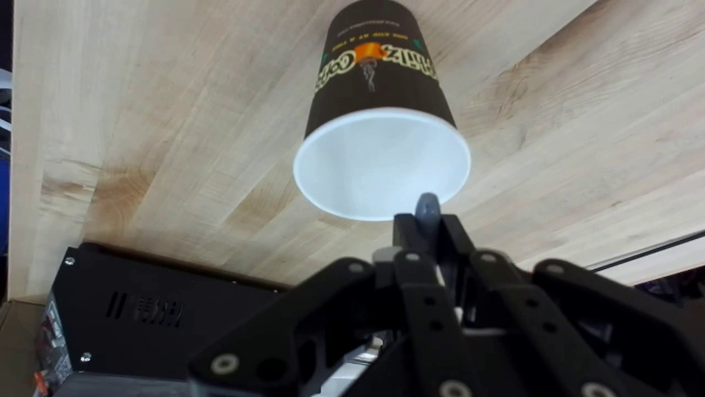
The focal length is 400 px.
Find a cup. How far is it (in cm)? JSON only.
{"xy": [363, 159], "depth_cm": 24.2}
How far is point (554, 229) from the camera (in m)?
0.48
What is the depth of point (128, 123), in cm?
32.0
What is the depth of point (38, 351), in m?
0.59
